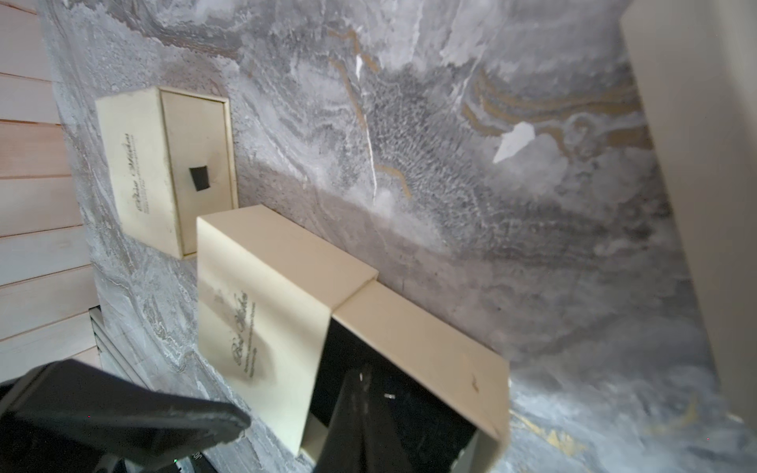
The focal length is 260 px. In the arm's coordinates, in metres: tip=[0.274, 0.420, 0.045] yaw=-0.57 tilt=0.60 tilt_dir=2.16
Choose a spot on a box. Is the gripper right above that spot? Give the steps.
Box: at (164, 127)
Going straight down, the gripper lands at: (399, 340)
Gap right in the picture: about -0.106 m
Gap up in the picture: about 0.088 m
Picture right, in the arm's axes = (cos(yaw), sin(yaw)) = (cos(-0.57), sin(-0.57)) = (0.842, -0.540)
Picture up, in the arm's axes = (-sin(yaw), cos(yaw)) = (0.540, 0.842)
Move = gap right * picture right + gap up * picture up = -0.106 * (0.842, -0.540) + 0.088 * (0.540, 0.842) = (-0.042, 0.131) m
Goal = tip + move = (0.274, 0.420) + (-0.042, 0.131) = (0.232, 0.551) m
Distance to move = sqrt((-0.042)^2 + 0.131^2) = 0.138 m
Lined up (within 0.02 m)? 0.138 >= 0.02, so no
